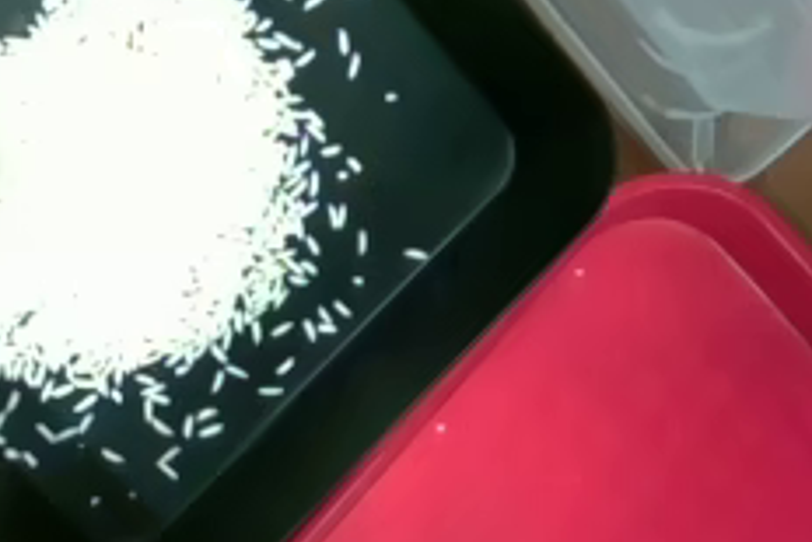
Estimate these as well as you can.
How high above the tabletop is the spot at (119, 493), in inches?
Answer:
0.0 in
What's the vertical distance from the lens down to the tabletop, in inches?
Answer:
12.1 in
